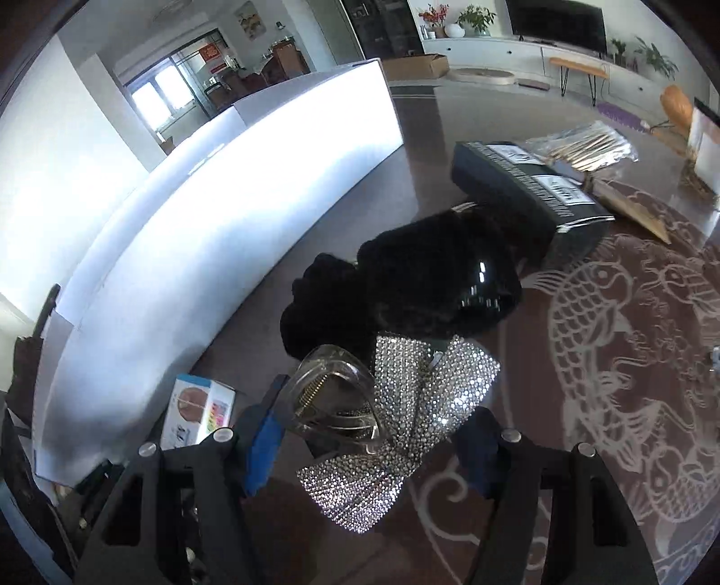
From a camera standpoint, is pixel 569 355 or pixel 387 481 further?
pixel 569 355

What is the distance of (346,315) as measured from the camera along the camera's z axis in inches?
4.35

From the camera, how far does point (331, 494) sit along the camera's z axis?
0.078m

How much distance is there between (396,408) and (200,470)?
63mm

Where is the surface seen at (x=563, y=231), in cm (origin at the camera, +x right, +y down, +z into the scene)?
(9.5, -3.7, 10.4)

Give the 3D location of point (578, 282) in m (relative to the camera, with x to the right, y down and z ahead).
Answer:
(0.120, -0.014, 0.122)

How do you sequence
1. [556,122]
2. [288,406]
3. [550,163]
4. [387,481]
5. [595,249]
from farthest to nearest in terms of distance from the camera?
[556,122] → [550,163] → [595,249] → [288,406] → [387,481]

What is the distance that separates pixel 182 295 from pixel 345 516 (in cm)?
14.9

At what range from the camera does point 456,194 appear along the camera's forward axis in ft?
0.602

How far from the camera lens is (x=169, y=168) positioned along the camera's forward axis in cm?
30.4

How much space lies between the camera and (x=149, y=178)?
286mm

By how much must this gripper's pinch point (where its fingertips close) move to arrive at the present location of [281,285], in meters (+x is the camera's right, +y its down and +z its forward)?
(-0.060, -0.053, 0.059)

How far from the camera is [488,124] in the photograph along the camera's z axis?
0.231 metres

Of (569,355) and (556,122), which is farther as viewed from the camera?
(556,122)

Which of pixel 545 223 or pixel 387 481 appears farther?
pixel 545 223

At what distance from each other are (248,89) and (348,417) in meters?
4.525

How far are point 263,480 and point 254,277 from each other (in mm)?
144

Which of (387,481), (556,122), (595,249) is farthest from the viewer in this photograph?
(556,122)

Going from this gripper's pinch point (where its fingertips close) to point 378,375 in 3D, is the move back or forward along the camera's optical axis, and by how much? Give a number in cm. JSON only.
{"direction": "back", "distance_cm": 3.9}

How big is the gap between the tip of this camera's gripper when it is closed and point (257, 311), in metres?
0.099

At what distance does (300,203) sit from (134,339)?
14.8 cm

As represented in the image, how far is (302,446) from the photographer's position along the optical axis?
0.125m

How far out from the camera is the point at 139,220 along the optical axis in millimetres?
303

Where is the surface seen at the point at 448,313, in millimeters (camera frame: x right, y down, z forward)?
(28, 2, 92)

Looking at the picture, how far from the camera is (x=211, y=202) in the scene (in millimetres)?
136

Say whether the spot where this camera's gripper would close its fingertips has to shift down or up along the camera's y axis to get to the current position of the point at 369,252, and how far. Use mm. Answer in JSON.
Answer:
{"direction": "up", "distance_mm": 57}

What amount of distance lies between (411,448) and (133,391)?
182 millimetres
